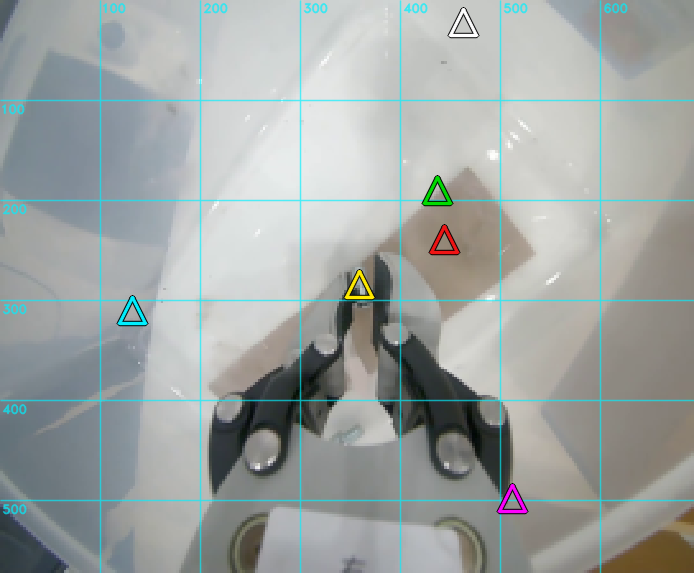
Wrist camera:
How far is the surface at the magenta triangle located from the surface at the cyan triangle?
30.0 cm
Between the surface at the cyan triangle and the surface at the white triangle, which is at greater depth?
The surface at the cyan triangle
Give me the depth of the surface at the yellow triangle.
11.1 cm
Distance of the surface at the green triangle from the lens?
13.7 cm
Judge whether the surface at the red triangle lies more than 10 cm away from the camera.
Yep
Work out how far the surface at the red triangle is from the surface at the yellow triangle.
6.0 cm
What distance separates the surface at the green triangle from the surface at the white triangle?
7.9 cm
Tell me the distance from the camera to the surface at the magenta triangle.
17.4 cm
